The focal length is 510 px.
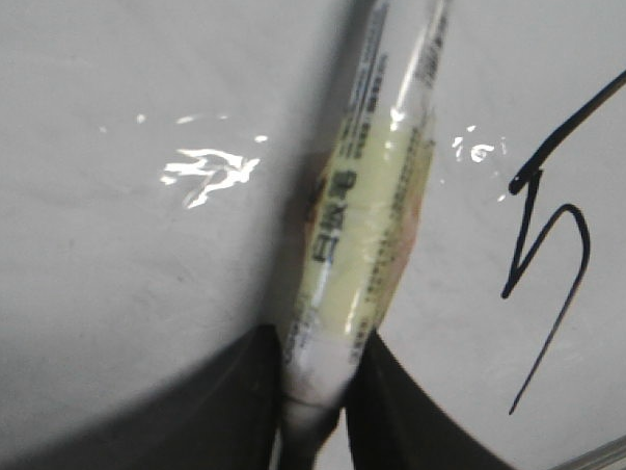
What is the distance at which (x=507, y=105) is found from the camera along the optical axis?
13.8cm

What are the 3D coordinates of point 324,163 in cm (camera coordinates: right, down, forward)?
(0.3, -1.7, 11.8)

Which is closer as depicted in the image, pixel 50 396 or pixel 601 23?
pixel 50 396

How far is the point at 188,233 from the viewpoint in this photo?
0.352ft

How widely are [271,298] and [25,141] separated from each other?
6.0cm

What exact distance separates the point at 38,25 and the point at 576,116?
0.462ft

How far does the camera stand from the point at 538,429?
0.184m

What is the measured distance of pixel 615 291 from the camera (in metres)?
0.184

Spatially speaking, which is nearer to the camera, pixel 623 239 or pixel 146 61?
pixel 146 61

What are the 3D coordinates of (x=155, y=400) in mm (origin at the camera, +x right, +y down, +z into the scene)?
(-34, 36, 112)

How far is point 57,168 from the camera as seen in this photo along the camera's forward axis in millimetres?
94

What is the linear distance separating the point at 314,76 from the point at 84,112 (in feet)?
0.155

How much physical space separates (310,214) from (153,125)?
36 mm

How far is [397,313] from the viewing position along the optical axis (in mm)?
139

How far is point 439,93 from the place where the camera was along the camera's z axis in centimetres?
12.8

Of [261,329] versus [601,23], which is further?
[601,23]

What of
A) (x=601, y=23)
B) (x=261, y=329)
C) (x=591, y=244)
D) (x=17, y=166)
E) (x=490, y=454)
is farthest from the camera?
(x=591, y=244)

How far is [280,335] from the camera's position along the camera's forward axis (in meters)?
0.124

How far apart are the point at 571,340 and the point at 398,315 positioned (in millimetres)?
80

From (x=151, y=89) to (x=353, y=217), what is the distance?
0.046 meters

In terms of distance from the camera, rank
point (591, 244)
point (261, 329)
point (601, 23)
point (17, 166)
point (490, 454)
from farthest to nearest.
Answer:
point (591, 244), point (601, 23), point (261, 329), point (17, 166), point (490, 454)

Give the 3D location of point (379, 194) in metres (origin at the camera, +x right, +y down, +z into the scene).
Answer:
(0.013, -0.008, 0.098)

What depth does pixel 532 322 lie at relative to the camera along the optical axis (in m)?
0.168
